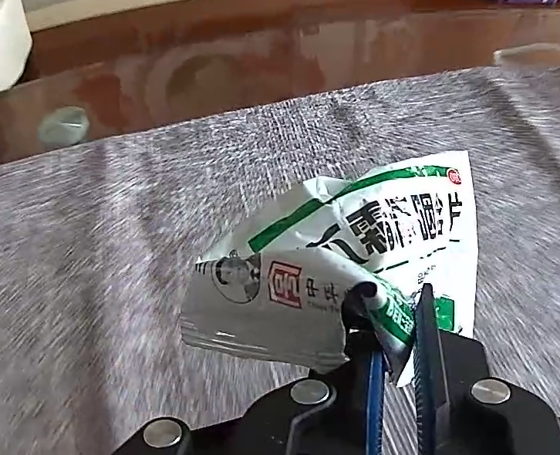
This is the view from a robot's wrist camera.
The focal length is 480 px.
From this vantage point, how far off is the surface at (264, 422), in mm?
~75 millimeters
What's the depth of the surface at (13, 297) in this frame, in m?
~0.259 meters
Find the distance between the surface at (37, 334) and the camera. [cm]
~24.4 centimeters
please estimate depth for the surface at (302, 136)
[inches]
~12.8 inches
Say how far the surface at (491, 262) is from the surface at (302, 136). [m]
~0.153 meters
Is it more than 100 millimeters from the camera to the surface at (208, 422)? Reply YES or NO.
YES
